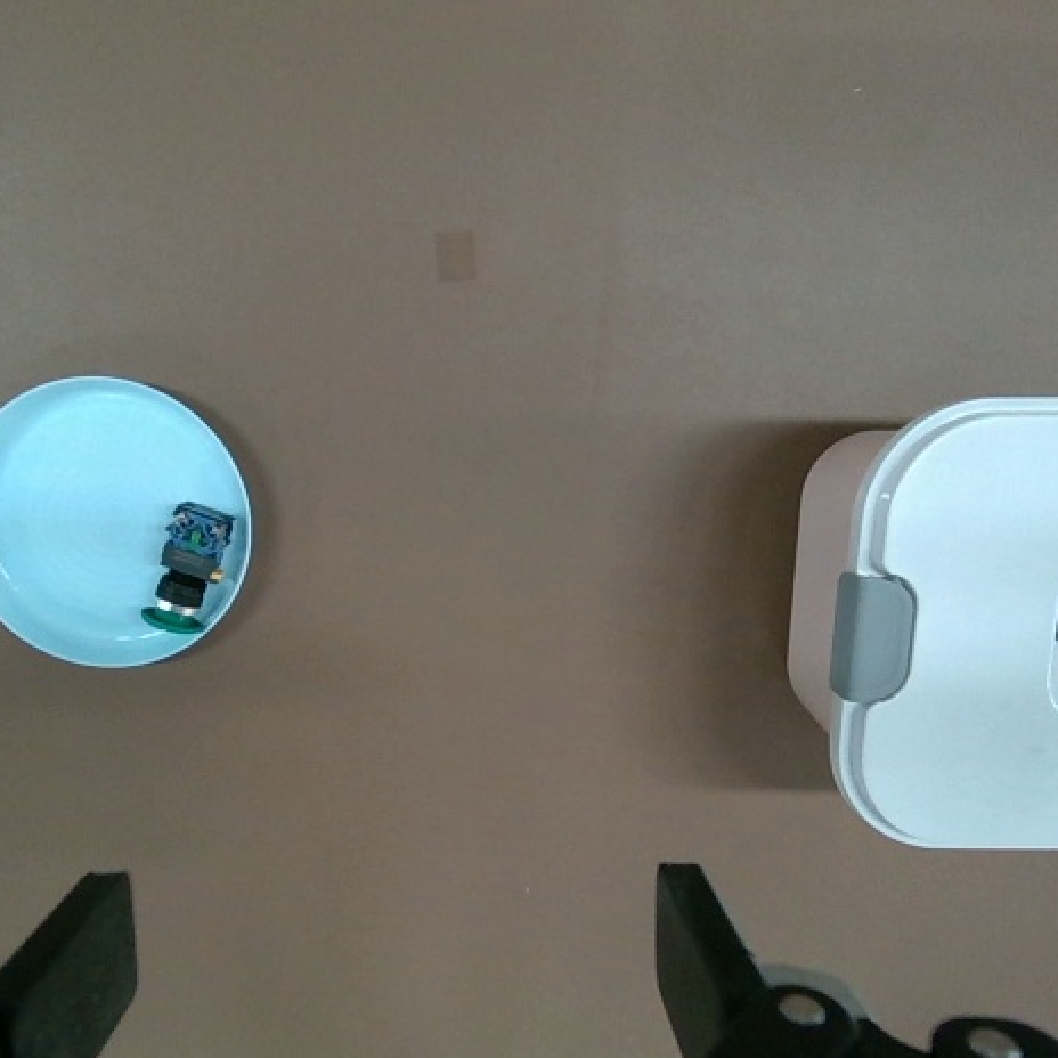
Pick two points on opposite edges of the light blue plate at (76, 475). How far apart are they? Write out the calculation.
True span ≈ 18.3 cm
Opposite edges: (38, 648), (165, 395)
Span in pixels = √((165 - 38)² + (648 - 395)²) = 283 px
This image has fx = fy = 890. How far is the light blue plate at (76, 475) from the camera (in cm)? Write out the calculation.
Depth = focal length · true span / span in pixels = 890 · 18.3 / 283 = 57.6 cm
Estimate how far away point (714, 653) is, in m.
0.60
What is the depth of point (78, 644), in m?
0.57
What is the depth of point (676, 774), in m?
0.62
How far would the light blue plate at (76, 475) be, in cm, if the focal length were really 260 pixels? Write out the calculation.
Depth = focal length · true span / span in pixels = 260 · 18.3 / 283 = 16.8 cm
